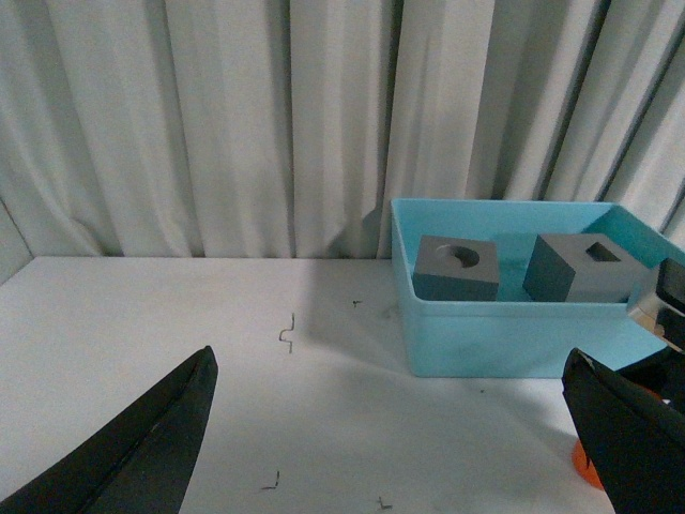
Measured from the camera, the spot at pixel (437, 492) is 34.1 centimetres away.
The distance from the box at (503, 336) to the spot at pixel (437, 492) is 15.2 centimetres.
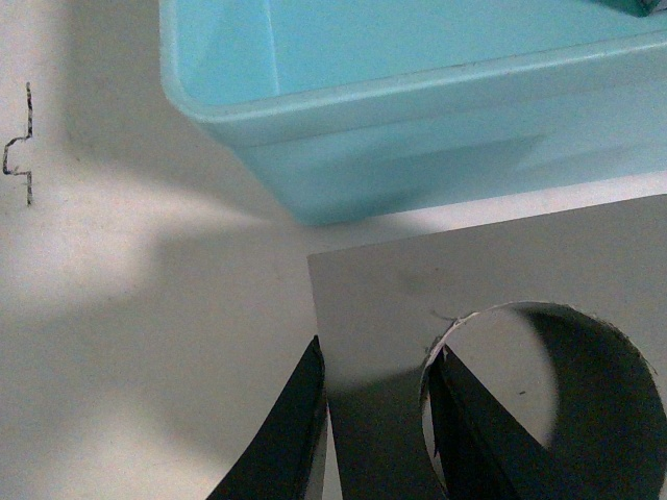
Measured from the camera, the blue box at (418, 135) is 10.6 centimetres away.
The distance from the spot at pixel (326, 236) to the blue box at (418, 135) is 8.7 centimetres.
